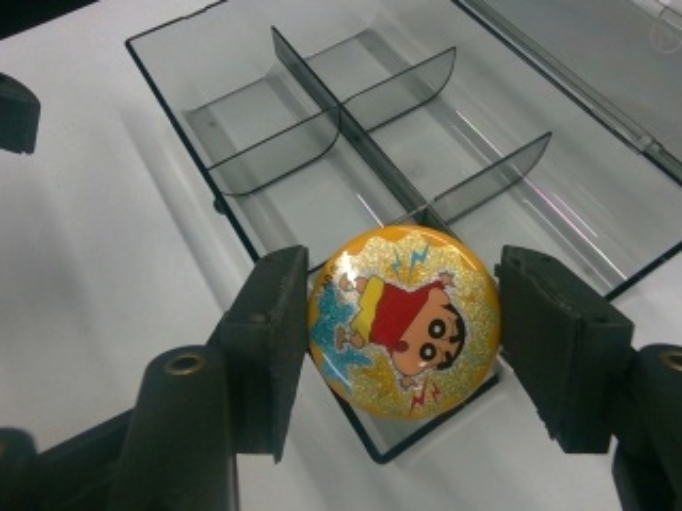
Question: Find the depth of the point at (540, 81). [cm]
Answer: 20.6 centimetres

Question: Give a pixel on the round yellow cartoon badge, and its distance along the optical axis in cm.
Answer: (401, 320), 8.6 centimetres

